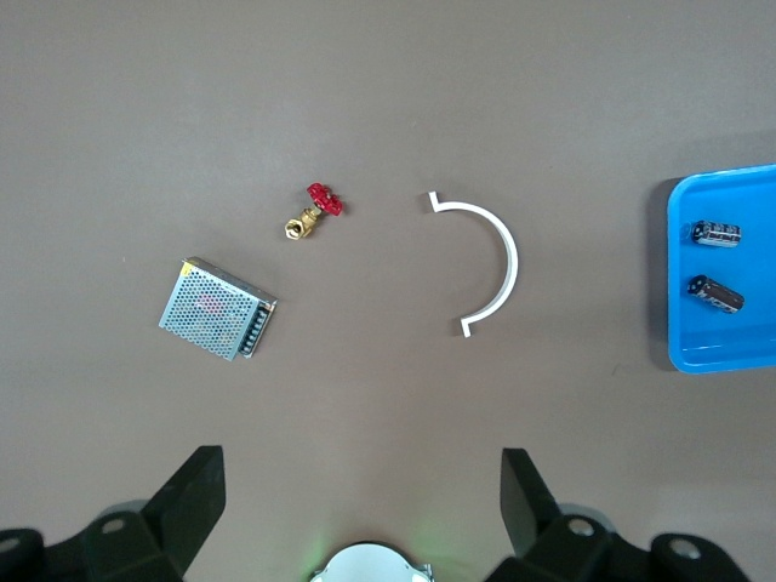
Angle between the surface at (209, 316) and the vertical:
87 deg
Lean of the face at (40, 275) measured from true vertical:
90 deg
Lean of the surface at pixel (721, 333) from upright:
88 deg
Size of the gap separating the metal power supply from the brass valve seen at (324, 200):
3.2 in
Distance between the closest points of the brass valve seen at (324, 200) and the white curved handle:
4.4 in
